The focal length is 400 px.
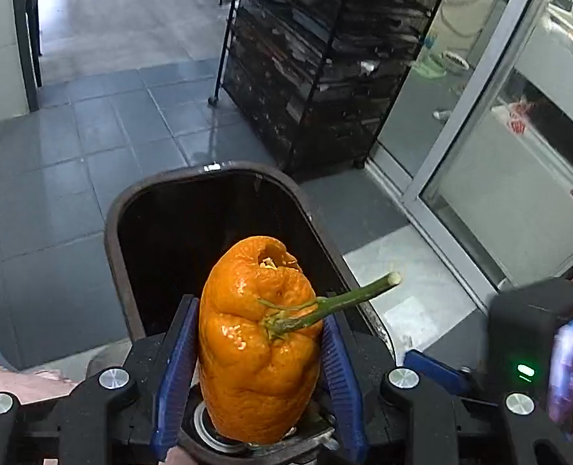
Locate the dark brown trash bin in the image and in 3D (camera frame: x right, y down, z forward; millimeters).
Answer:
(125,262), at (-143, 29, 333)

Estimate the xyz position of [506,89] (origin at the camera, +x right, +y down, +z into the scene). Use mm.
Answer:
(600, -372, 901)

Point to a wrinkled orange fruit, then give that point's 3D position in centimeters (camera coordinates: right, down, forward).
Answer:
(257, 353), at (-0.7, 3.2, 10.2)

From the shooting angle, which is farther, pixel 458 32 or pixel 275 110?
pixel 458 32

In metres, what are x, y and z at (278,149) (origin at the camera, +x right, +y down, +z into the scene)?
(-0.023, -0.246, 1.158)

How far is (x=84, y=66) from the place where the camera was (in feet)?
5.185

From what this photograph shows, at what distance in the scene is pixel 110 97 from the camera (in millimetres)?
1263

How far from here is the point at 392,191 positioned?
126.5cm

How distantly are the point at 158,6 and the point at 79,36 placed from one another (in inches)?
24.87

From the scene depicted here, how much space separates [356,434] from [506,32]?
0.999m

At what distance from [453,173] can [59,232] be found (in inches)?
44.12

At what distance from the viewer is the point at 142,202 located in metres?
0.387

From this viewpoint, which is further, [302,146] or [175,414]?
[302,146]

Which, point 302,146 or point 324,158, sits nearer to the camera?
point 302,146

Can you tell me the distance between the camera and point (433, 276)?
111.2cm

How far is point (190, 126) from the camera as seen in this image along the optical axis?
4.127 feet

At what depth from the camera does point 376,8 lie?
0.784 meters

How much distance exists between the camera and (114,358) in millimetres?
559

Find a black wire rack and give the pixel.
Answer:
(338, 30)

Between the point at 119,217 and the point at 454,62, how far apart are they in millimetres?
2346
